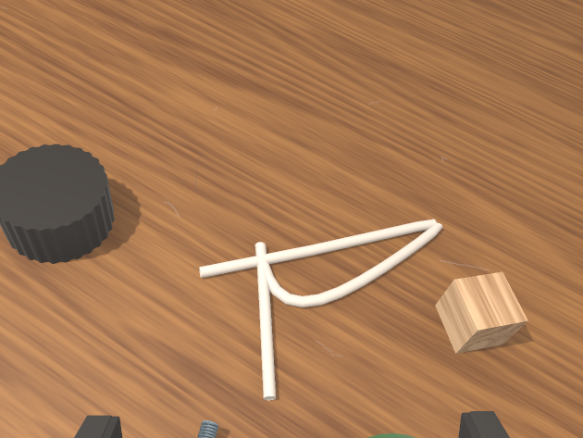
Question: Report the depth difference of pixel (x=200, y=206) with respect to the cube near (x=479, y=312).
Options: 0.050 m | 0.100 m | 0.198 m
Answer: 0.050 m

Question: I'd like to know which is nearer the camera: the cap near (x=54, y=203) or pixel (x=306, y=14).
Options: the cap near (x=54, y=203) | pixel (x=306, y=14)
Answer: the cap near (x=54, y=203)

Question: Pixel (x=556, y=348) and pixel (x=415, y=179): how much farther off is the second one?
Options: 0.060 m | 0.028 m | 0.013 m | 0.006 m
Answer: 0.060 m

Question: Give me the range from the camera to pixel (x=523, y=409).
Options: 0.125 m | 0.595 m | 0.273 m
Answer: 0.273 m

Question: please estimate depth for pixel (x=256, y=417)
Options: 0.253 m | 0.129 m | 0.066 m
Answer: 0.253 m

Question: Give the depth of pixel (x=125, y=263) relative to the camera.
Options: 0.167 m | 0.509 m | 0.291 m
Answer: 0.291 m

